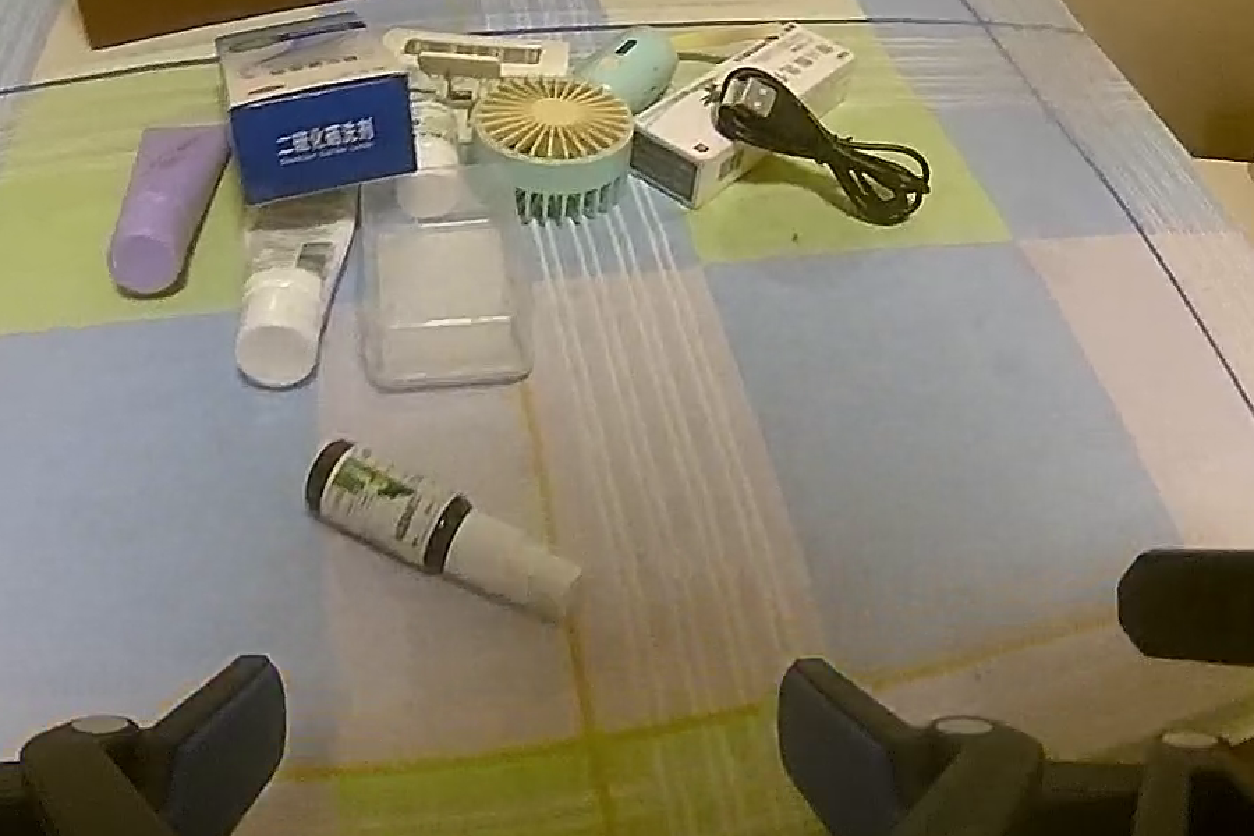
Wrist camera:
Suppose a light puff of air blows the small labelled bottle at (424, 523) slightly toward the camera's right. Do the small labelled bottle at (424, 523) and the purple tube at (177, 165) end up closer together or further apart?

Further apart

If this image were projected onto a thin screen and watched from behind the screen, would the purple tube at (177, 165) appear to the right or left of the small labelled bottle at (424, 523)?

Right

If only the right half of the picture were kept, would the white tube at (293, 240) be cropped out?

Yes

